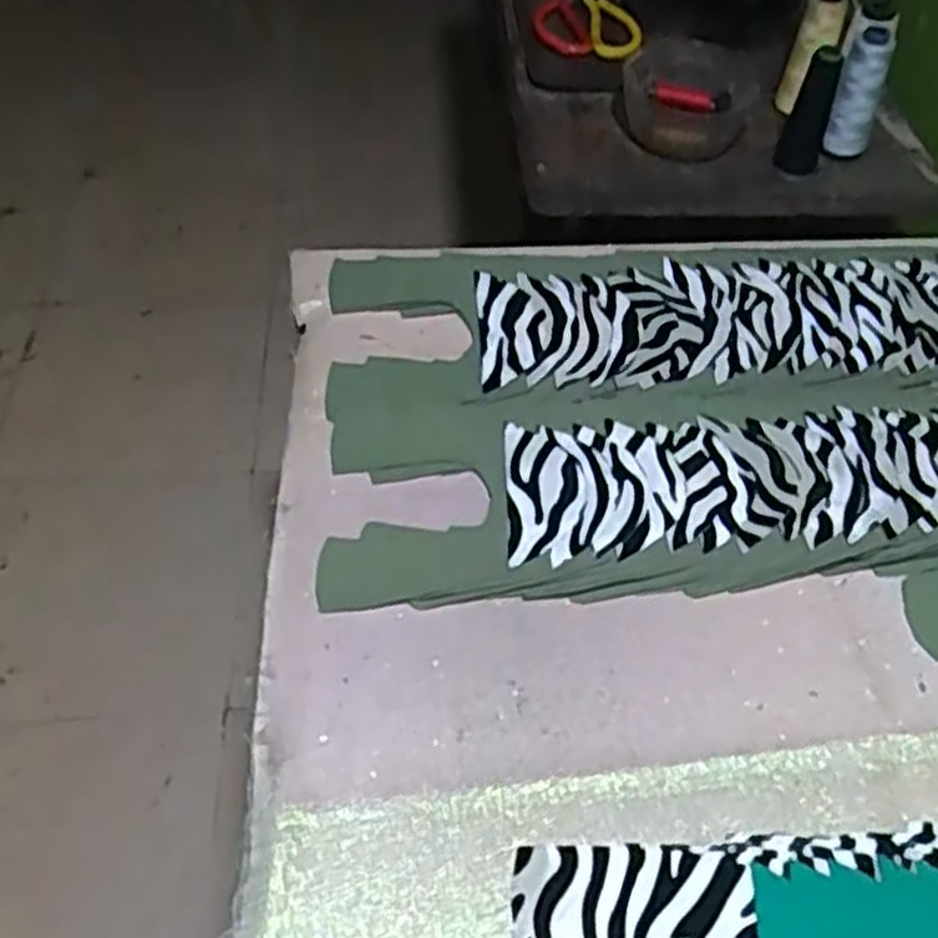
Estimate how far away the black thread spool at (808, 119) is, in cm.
85.0
